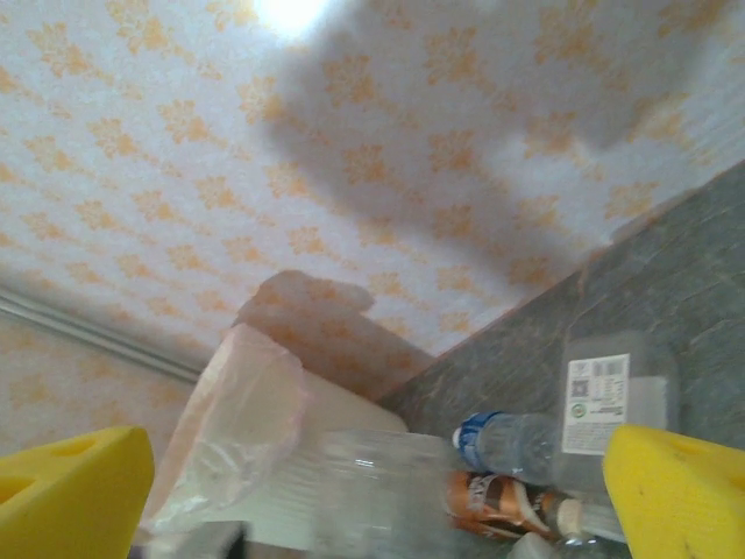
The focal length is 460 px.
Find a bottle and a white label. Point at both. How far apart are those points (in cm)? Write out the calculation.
Bottle: at (501, 443), depth ≈ 44.1 cm
White label: at (596, 410), depth ≈ 38.5 cm
Offset in the image plane ≈ 8.2 cm
Depth offset = 44.1 - 38.5 = 5.6 cm
Total distance = √(offset in the image plane² + depth offset²) = √(8.2² + 5.6²) = 9.9 cm
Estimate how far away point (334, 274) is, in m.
0.62
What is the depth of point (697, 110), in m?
0.40
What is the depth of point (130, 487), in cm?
8.6
